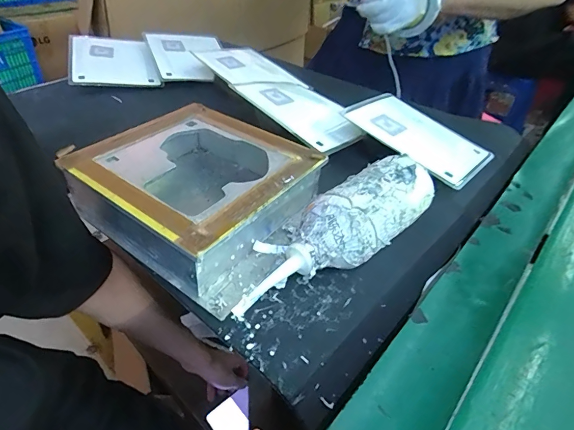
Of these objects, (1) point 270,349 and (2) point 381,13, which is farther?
(2) point 381,13

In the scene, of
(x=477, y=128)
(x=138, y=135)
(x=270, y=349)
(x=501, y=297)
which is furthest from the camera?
(x=477, y=128)

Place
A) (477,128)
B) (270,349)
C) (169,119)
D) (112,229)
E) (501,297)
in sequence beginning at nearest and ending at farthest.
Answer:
(270,349), (501,297), (112,229), (169,119), (477,128)

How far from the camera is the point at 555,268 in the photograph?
1.210 ft

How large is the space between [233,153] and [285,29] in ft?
2.583

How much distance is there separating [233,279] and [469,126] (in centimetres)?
42.7

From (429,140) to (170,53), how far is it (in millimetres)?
464

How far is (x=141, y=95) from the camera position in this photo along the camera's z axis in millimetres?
621

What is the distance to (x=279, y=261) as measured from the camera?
367mm

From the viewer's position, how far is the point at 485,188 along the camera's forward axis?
484 mm

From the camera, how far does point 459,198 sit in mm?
461

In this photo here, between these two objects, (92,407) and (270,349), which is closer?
(270,349)

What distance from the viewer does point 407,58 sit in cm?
76.7

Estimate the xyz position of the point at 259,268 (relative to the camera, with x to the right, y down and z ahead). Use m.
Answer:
(-0.027, 0.051, 0.356)

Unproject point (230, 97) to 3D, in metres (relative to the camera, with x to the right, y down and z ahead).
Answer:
(-0.093, -0.194, 0.610)

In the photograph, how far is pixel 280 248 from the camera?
380 mm

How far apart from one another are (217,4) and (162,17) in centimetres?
12.8

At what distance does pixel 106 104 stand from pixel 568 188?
0.667 metres

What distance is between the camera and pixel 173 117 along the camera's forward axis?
0.467 meters

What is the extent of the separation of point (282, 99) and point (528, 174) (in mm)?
318

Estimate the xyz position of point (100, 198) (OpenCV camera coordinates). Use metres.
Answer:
(-0.180, -0.016, 0.346)

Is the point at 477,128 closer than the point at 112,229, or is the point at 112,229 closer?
the point at 112,229

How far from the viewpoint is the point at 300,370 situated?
0.950ft
